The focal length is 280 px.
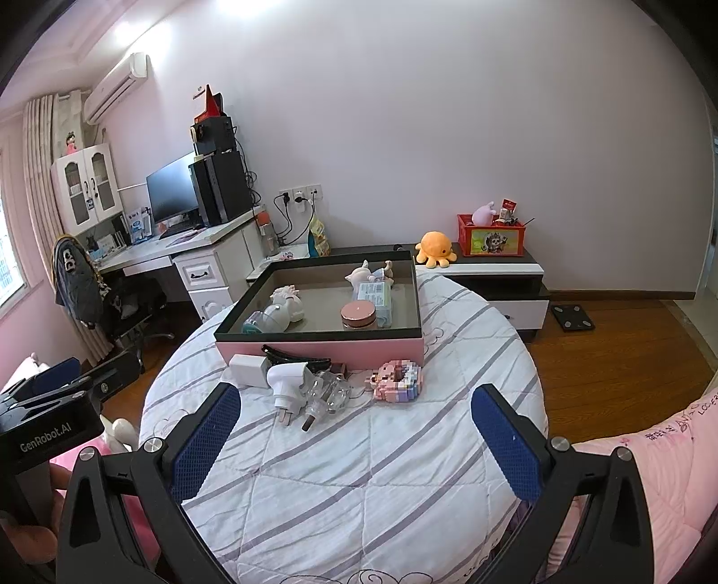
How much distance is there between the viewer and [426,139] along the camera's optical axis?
117.9cm

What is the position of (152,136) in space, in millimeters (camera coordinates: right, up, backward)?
(-1449, 1238, -1303)

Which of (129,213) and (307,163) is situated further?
(129,213)

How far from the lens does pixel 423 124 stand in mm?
1137

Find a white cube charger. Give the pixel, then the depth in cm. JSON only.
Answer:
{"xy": [247, 369], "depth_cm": 32.5}

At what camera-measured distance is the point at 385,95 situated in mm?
1081

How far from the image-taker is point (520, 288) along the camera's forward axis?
3.785 ft

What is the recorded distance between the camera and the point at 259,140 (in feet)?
4.26

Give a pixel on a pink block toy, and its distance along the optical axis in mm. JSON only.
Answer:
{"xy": [397, 380], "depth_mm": 306}

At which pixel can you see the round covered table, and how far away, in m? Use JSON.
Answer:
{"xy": [382, 472], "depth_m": 0.220}

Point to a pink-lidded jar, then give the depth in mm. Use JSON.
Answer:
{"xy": [358, 316], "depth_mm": 342}

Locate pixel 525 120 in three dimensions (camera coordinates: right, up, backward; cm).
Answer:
(89.7, 98.0, -98.8)

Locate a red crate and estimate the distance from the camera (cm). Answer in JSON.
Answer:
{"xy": [492, 236], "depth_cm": 118.4}

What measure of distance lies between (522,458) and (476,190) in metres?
1.51

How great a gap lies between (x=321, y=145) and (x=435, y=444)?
1.46 m

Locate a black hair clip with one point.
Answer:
[296, 355]

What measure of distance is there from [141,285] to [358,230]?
1.55 metres

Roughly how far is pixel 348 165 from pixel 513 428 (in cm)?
148.3

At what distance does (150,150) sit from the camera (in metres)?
1.37

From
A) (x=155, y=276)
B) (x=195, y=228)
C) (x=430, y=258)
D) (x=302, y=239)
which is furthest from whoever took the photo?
(x=155, y=276)

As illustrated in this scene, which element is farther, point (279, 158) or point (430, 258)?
point (279, 158)

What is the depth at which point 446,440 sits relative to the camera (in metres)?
0.23

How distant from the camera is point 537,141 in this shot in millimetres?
1031
